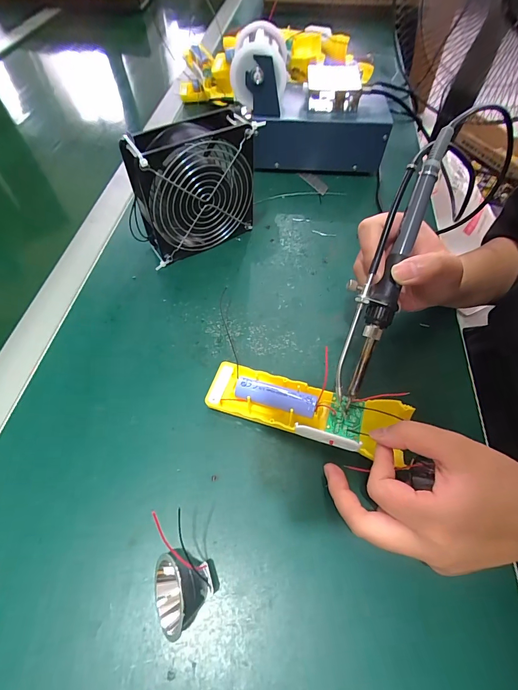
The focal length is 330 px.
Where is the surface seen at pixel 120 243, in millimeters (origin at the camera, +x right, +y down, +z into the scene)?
(-163, -120, 394)

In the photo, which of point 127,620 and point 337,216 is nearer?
point 127,620

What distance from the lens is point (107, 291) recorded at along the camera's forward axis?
0.356 m

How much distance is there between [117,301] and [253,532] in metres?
0.256

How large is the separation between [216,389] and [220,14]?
2.525 ft

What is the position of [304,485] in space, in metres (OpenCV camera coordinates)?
(0.036, 0.110, 0.262)

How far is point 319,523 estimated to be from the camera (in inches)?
9.68

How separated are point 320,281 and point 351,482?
20.9 cm

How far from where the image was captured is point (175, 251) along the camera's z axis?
37.2 centimetres

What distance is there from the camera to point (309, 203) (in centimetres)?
44.1

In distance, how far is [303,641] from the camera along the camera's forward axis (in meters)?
0.210

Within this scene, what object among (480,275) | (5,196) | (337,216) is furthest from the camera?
(5,196)

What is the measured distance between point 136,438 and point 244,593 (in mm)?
138

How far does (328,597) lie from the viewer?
0.723 ft

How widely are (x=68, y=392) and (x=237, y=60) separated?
0.385 m

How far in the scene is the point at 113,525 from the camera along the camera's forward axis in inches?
9.52

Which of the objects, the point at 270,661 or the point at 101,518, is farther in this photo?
the point at 101,518

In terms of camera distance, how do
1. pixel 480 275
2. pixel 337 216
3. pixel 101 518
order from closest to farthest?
1. pixel 101 518
2. pixel 480 275
3. pixel 337 216

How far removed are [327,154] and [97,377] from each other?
15.98 inches

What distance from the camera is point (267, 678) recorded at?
0.661 ft

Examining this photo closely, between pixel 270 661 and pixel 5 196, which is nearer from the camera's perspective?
pixel 270 661

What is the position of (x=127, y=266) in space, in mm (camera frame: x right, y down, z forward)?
(-149, -89, 379)

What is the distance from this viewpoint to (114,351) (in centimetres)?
31.9
